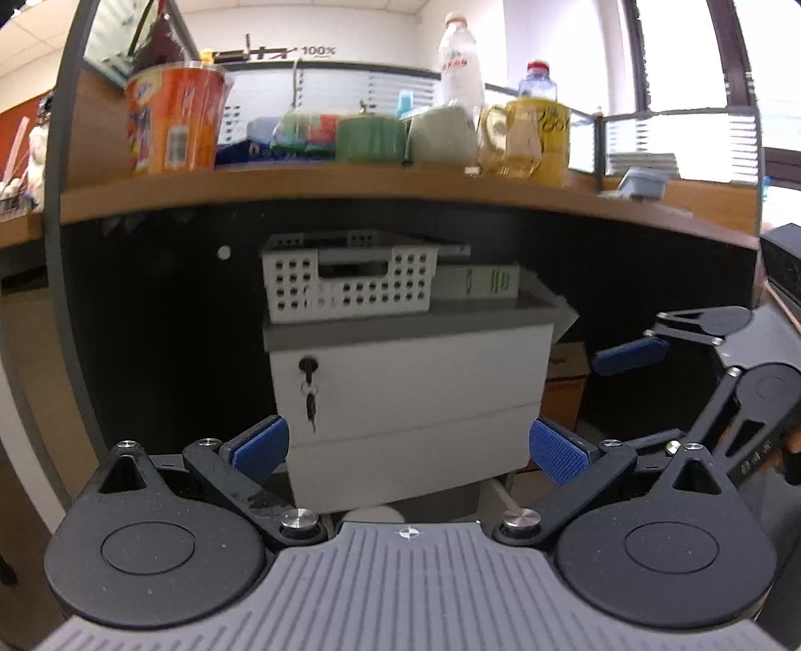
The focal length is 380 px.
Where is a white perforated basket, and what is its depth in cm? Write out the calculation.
Position in the image: (346, 274)
Edges: (263, 279), (435, 271)
Span in the image = sqrt((435 - 263)^2 + (279 - 271)^2) = 172 px
Actual span ≈ 20.0 cm
Distance = focal length * actual span / span in the image = 380 * 20.0 / 172 = 44.2 cm
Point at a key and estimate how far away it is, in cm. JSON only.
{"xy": [310, 396], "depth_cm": 40.8}
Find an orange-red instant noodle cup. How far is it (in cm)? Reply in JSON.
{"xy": [176, 102], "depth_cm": 21.9}
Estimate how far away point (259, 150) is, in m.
0.349
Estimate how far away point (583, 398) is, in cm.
127.5
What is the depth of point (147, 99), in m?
0.207
